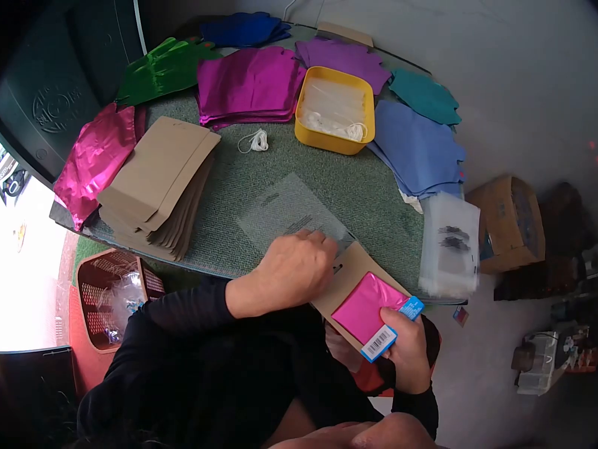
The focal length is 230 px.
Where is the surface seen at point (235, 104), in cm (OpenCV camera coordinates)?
(-12.4, -22.5, 38.0)

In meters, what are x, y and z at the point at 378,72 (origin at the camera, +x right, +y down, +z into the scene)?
(0.206, -0.416, 0.498)

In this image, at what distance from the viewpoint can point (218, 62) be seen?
0.394 metres

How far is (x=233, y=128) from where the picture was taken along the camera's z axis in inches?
14.88

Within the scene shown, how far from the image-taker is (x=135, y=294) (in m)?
0.815

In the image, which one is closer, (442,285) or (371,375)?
(442,285)

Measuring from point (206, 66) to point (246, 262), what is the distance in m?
0.407

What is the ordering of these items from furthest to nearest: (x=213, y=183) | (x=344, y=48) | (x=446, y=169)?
(x=344, y=48) > (x=446, y=169) > (x=213, y=183)

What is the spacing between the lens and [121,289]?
825 millimetres

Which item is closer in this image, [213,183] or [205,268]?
[205,268]

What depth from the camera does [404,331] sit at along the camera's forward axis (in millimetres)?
264

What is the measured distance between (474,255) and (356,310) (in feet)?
0.985

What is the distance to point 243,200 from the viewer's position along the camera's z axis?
34.6 cm

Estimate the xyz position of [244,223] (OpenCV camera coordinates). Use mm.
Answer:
(-82, -1, 337)

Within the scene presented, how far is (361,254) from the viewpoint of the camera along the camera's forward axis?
1.103ft

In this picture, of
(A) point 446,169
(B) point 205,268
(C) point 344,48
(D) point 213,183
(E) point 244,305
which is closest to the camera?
(E) point 244,305

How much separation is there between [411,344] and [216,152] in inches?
16.62

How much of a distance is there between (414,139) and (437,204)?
158 mm

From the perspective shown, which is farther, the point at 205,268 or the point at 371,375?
the point at 371,375

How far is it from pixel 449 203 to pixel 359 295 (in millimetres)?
275

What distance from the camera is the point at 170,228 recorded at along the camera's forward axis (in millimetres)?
281

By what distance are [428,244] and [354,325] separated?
21.1 centimetres

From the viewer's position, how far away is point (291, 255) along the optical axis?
0.262m
